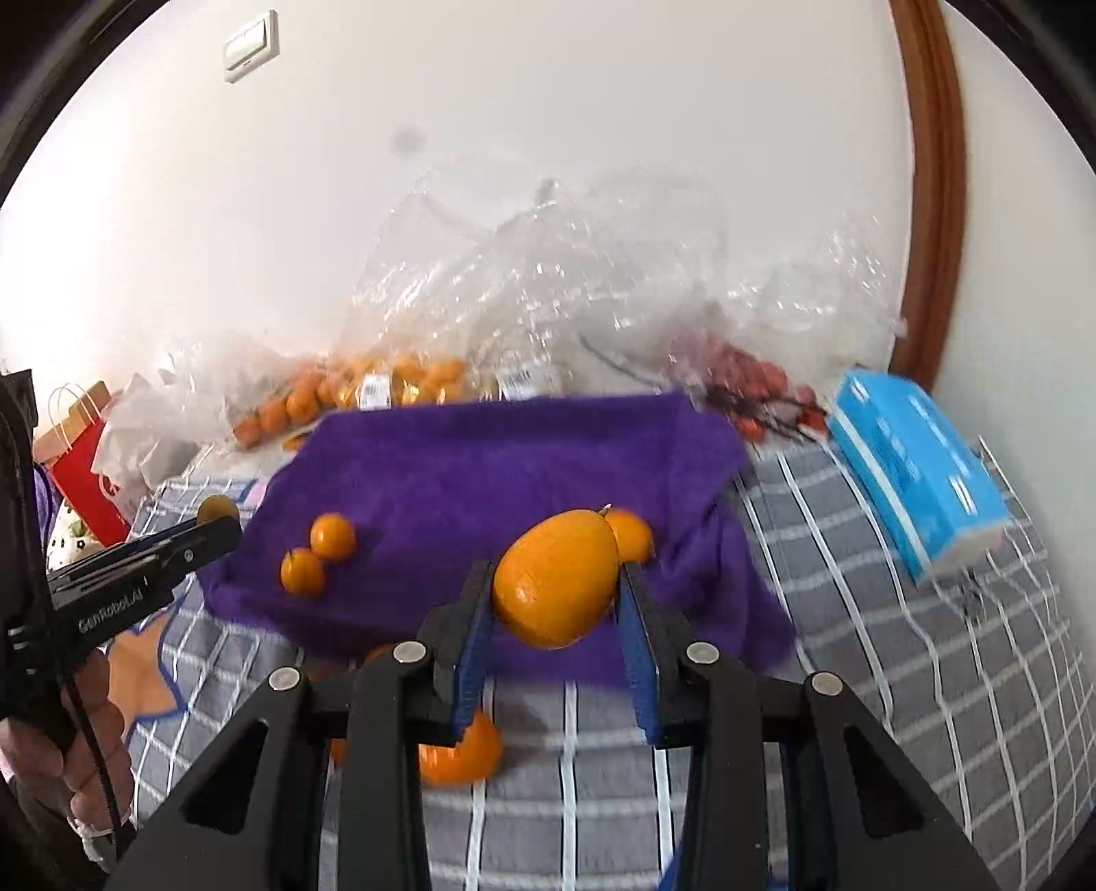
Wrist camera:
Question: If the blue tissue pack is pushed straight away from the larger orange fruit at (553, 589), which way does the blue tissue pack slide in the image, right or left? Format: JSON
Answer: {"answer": "right"}

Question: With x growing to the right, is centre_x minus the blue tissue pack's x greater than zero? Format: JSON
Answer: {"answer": "no"}

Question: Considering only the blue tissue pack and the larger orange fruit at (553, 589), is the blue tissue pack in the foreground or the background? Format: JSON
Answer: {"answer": "the background"}

